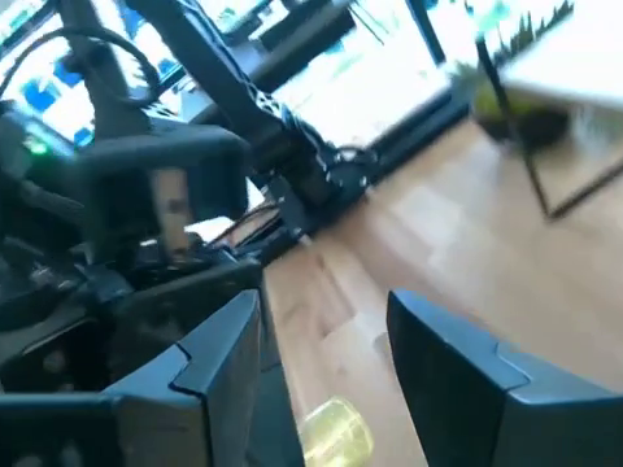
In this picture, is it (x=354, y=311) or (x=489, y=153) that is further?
(x=489, y=153)

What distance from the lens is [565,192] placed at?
38.9 cm

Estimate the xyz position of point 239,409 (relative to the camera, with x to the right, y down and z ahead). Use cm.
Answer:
(-1.4, 3.3, 7.9)

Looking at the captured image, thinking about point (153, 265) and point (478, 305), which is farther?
point (478, 305)

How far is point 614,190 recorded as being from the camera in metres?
0.363

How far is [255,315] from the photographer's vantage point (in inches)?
3.56

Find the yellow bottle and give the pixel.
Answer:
(335, 435)

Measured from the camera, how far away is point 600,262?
326mm

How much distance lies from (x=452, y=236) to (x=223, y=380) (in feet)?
1.291

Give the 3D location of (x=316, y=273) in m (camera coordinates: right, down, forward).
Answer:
(0.005, 0.048, 0.512)

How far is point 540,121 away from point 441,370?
42.0 centimetres

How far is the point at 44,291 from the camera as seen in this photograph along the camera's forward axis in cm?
14.3

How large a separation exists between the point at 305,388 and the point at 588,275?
9.94 inches

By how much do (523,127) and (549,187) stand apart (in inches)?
2.72

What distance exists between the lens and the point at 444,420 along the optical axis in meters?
0.078

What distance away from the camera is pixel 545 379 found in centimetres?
6.4

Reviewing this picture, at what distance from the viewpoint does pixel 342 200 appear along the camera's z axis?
559mm

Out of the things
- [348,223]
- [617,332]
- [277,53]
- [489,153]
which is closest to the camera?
[617,332]
